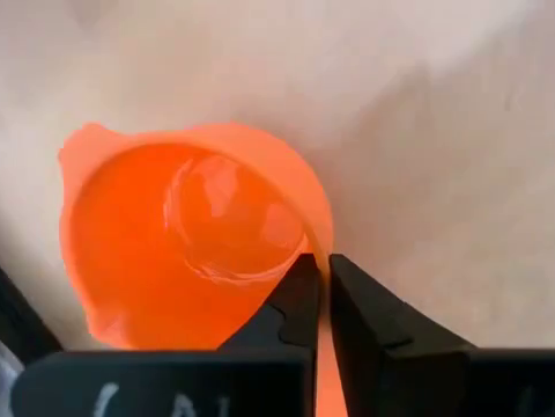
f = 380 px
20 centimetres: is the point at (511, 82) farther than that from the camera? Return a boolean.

False

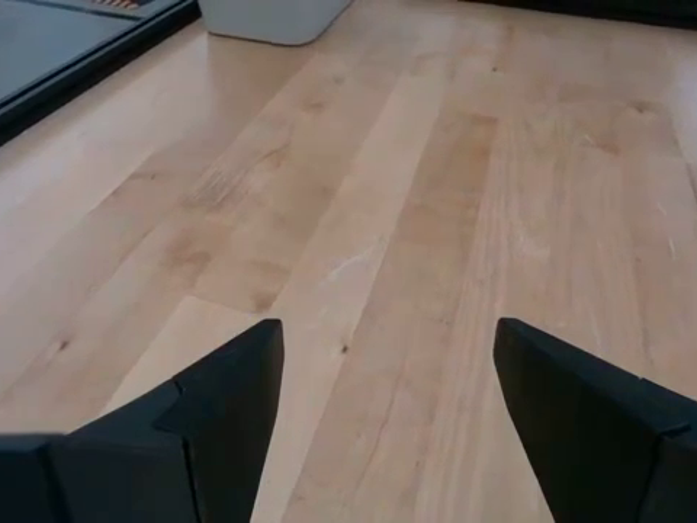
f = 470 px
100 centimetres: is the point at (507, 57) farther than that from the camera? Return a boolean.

False

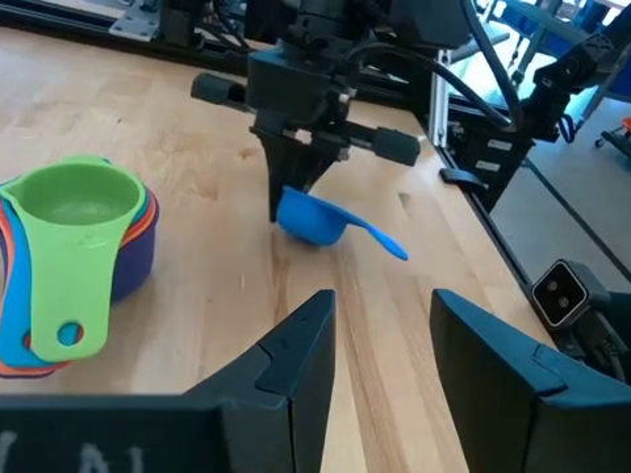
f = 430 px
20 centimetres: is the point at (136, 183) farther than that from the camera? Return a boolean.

True

